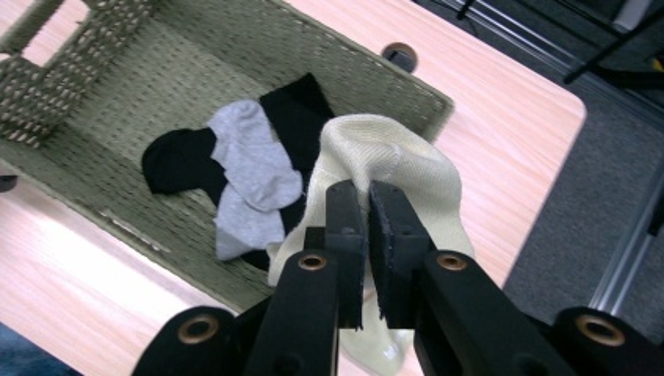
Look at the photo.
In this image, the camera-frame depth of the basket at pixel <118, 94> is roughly 41.8 cm.
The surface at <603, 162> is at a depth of 111.3 cm.
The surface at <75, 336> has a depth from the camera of 38.1 cm.
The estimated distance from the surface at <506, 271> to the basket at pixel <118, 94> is 52.4 cm.
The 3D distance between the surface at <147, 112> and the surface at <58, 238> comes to 18.0 cm.
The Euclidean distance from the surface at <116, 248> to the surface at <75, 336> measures 10.4 cm.
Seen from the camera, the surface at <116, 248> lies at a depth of 39.6 cm.
